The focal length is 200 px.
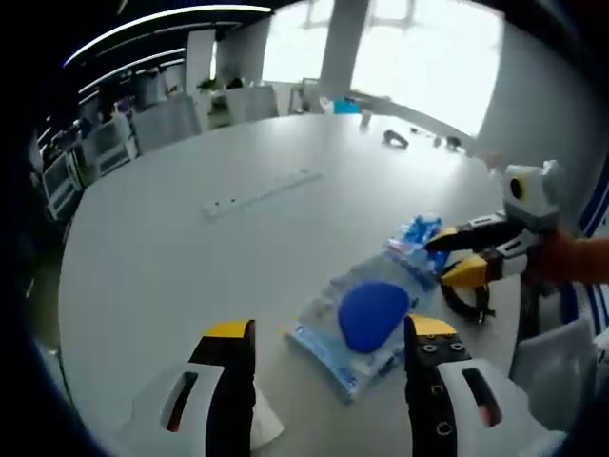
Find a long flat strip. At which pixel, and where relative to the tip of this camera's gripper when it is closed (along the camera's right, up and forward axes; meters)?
(262, 191), offset (-0.126, 0.140, 0.279)

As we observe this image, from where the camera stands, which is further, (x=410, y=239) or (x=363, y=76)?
(x=363, y=76)

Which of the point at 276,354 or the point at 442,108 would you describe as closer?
the point at 276,354

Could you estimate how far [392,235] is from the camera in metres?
0.361

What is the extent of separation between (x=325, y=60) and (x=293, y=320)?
3316 millimetres

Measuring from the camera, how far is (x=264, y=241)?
309 millimetres

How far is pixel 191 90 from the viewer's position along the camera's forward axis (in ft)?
10.005

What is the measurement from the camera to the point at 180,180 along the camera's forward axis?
402 millimetres

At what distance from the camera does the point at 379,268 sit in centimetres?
28.2

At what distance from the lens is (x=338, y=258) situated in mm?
306

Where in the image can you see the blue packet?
(419, 243)

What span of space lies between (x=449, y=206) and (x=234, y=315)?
572mm

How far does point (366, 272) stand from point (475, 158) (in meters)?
1.638

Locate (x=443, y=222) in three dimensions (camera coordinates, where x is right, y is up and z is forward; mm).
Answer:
(291, 30, 427)

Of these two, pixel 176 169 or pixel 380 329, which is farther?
pixel 176 169

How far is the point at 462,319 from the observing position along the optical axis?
24.5 centimetres

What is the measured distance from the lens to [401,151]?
76.1 centimetres

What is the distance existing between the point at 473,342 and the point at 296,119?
1087 mm

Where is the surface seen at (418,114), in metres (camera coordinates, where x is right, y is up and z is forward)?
(1.094, 1.386, 1.850)
